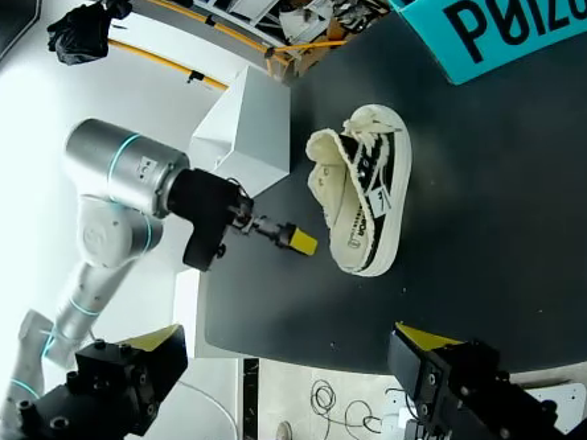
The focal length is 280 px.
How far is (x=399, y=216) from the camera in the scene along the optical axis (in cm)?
35.3

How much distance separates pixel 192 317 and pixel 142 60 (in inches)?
74.08

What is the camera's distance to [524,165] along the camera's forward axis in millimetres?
234

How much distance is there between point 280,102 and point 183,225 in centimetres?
124.1

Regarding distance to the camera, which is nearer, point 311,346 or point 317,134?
point 317,134

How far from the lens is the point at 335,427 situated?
3.633 feet

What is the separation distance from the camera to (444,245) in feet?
0.987

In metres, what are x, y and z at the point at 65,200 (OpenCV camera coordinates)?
(-1.324, -0.135, 1.221)

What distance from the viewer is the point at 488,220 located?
26.2 cm

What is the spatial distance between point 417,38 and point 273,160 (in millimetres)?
392

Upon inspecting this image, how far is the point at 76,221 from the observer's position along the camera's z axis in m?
1.251

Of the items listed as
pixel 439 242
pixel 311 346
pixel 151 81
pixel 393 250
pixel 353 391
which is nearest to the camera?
pixel 439 242

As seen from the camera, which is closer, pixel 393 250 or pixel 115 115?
pixel 393 250

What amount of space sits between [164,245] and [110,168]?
1404 mm

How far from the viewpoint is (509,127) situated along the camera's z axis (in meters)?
0.254

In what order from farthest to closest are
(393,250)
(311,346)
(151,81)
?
1. (151,81)
2. (311,346)
3. (393,250)

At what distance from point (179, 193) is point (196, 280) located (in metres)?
1.062

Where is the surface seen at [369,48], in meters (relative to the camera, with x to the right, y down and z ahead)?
(0.162, -0.368, 0.498)

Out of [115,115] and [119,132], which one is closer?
[119,132]

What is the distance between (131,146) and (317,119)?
39.7 cm

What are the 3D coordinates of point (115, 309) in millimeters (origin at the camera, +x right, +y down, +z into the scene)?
(-1009, 498, 1289)

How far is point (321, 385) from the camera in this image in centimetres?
126.9

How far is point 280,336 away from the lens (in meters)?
0.489
